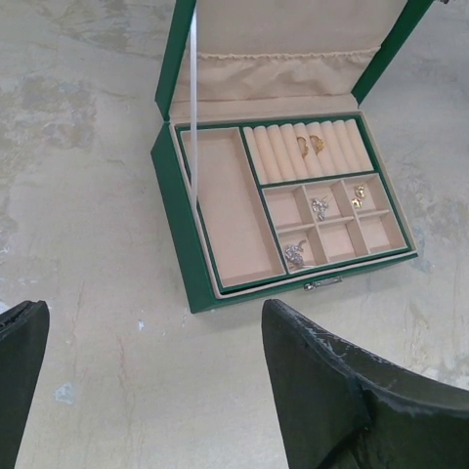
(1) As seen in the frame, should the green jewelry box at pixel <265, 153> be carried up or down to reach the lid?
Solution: up
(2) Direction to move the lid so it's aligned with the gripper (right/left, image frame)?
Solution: left
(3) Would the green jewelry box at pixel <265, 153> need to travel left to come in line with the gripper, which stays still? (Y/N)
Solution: Y
